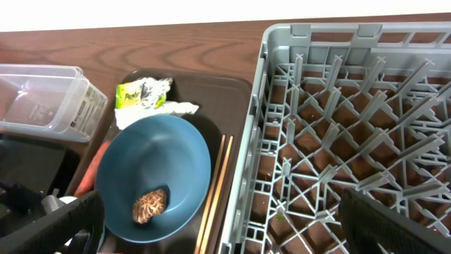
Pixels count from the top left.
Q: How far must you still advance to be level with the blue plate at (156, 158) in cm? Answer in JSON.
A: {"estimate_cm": 28.5}
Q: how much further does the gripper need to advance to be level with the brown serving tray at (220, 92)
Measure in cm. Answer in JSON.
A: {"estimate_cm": 36.3}
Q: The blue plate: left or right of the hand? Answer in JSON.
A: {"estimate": "left"}
